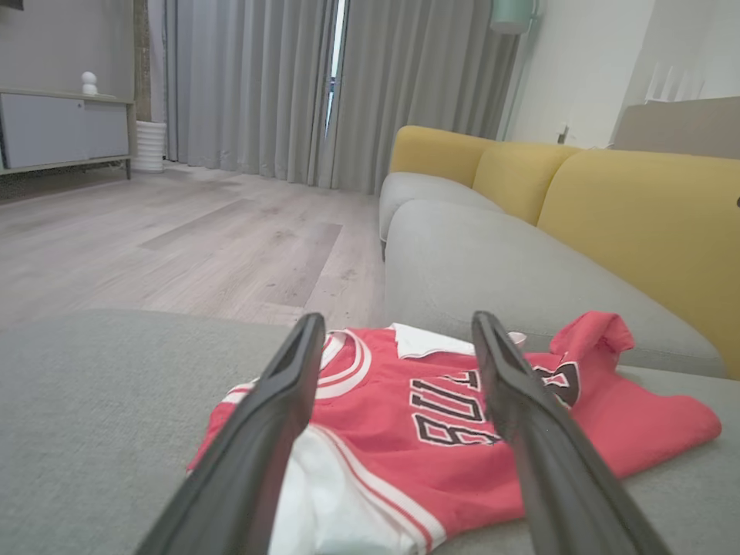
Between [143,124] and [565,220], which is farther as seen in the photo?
[143,124]

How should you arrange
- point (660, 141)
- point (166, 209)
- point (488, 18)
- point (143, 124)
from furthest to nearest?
point (488, 18), point (143, 124), point (166, 209), point (660, 141)

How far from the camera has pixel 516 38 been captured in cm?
312.1

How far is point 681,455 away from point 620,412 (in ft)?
0.18

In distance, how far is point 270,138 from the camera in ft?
11.36

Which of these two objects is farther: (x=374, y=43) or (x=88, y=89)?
(x=374, y=43)

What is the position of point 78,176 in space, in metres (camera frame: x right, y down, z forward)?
(-1.810, -0.630, 2.433)

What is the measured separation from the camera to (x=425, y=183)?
81.42 inches

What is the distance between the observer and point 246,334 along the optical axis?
37.6 centimetres

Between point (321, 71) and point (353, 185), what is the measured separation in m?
0.97

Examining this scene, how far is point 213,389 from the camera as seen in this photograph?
0.29m

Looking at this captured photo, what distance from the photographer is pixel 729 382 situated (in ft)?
1.41

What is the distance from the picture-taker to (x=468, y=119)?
3343 millimetres

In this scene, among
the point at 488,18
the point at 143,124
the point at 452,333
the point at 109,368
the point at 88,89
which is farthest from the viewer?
the point at 488,18

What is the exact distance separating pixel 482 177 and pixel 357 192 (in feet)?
4.76

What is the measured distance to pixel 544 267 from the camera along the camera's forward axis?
796 millimetres

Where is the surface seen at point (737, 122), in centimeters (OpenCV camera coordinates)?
(109.1, -46.7, 102.5)

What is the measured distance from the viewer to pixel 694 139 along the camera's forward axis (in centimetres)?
117.8

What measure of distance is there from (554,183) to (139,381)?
1.58 metres

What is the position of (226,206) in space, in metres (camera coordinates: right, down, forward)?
(-0.847, -0.416, 2.309)

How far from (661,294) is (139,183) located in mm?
2838

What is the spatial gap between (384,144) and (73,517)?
3.53 m

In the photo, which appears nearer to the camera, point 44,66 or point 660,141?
point 660,141
